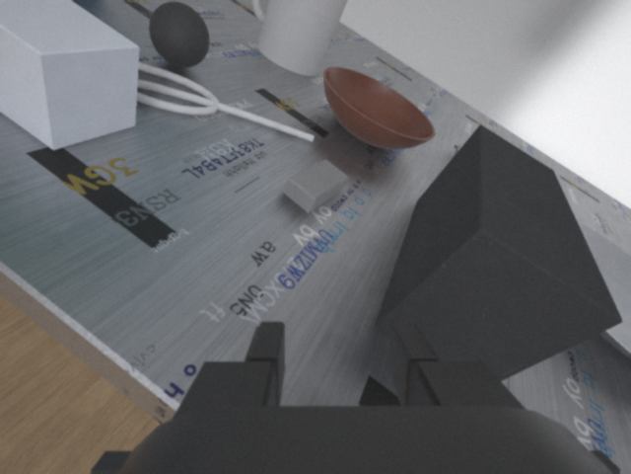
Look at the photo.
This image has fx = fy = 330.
Relative to the camera, the ball near (178,35) sits at a depth of 26.2 cm.
Between the box near (497,264) and the mug near (298,32), the object deeper in the scene is the mug.
Measured point to point, the ball near (178,35) and the box near (497,264) are 28.1 cm apart.
The depth of the block near (315,185) is 23.2 cm.
